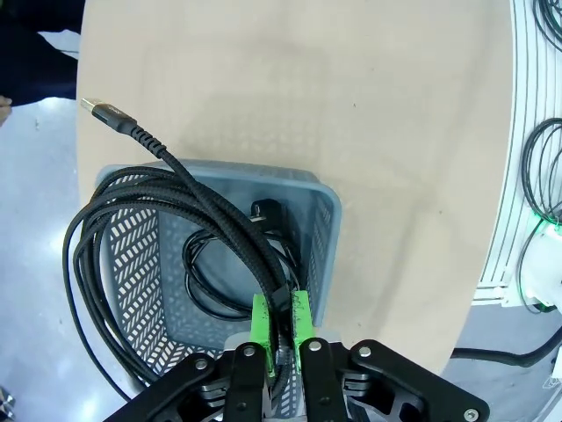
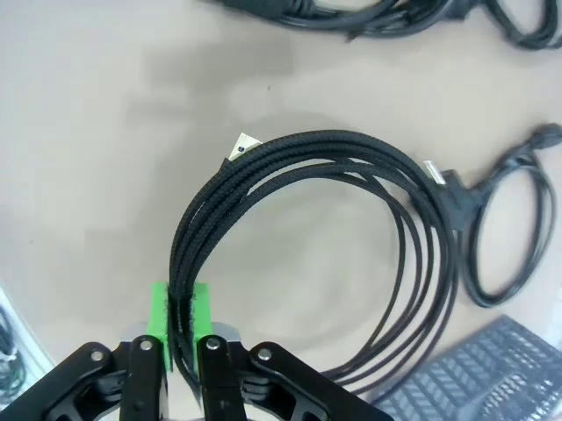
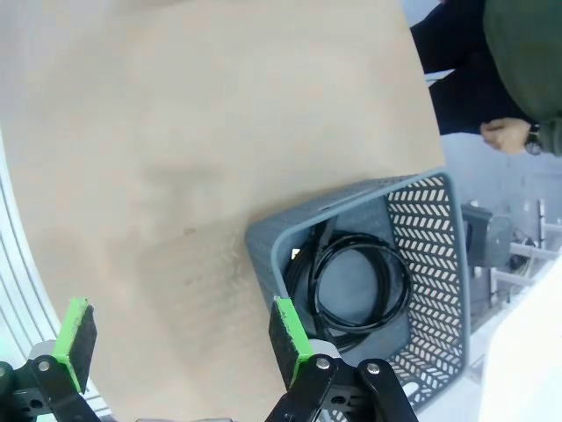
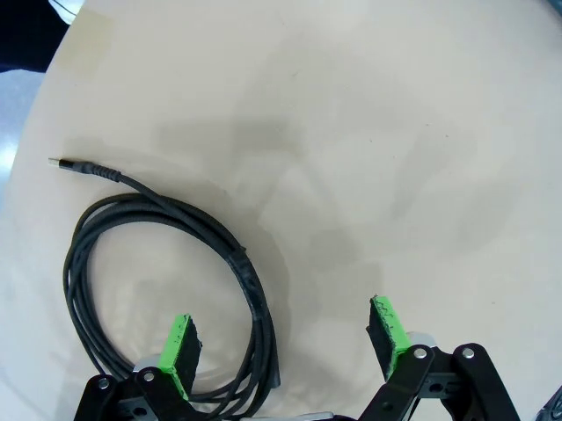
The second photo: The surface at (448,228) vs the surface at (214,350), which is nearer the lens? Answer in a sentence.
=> That would be the surface at (214,350).
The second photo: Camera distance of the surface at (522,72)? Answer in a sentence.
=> It's 193 mm away.
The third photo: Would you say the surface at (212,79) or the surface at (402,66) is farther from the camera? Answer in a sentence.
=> The surface at (402,66) is the more distant one.
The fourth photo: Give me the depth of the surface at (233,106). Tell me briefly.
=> Approximately 168 mm.
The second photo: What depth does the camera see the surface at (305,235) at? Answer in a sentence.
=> It's 201 mm away.
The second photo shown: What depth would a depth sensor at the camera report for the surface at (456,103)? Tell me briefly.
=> 191 mm from the camera.
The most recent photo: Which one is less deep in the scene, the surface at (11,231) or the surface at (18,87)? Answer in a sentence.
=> The closer one is the surface at (11,231).
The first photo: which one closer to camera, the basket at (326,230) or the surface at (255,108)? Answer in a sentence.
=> The basket at (326,230) is closest.
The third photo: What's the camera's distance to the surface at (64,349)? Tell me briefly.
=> Approximately 84 mm.
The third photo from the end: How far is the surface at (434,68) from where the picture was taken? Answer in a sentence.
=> The camera is 179 mm from the surface at (434,68).
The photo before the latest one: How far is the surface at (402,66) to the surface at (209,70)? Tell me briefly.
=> Somewhere around 288 mm.
